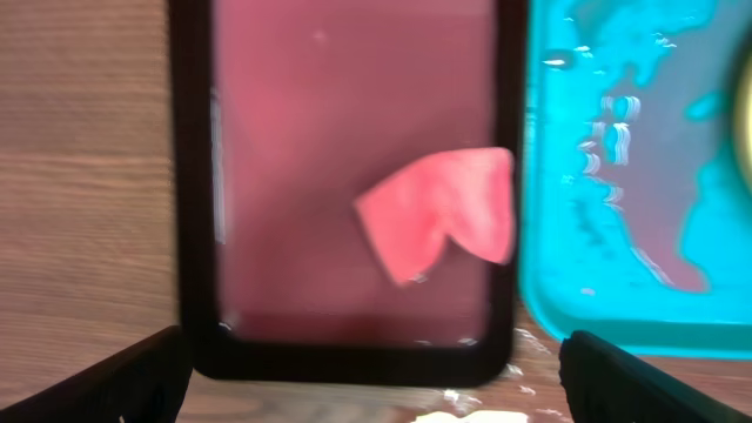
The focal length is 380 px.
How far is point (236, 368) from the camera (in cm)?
22.7
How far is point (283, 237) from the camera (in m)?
0.241
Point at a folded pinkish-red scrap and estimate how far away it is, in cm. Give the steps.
Pixel: (441, 214)
Opposite edges: (365, 231), (512, 199)
Size in the image = sqrt((512 - 365)^2 + (231 - 199)^2) = 150 px
Real size ≈ 8.0 cm
Distance = focal length * real size / size in the image = 380 * 8.0 / 150 = 20.3 cm
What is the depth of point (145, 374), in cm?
7.6
